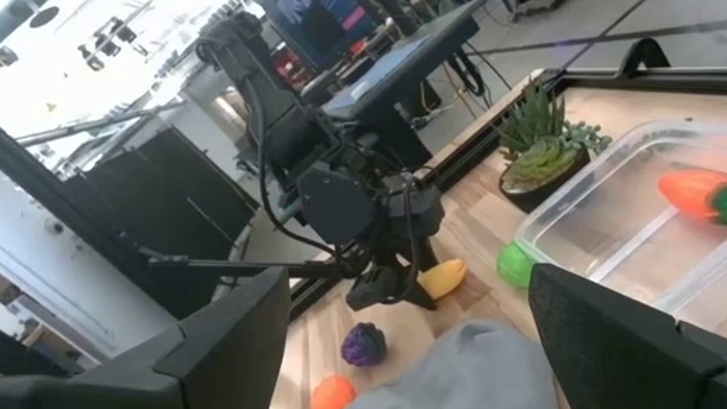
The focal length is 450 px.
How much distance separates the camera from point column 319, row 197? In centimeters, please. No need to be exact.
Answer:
About 41 cm.
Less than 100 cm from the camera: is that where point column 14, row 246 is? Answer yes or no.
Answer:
No.
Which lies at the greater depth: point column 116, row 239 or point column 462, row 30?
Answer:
Point column 462, row 30.
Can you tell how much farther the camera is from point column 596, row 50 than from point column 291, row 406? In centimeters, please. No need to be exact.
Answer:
About 243 cm.
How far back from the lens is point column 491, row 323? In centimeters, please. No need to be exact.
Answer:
About 39 cm.
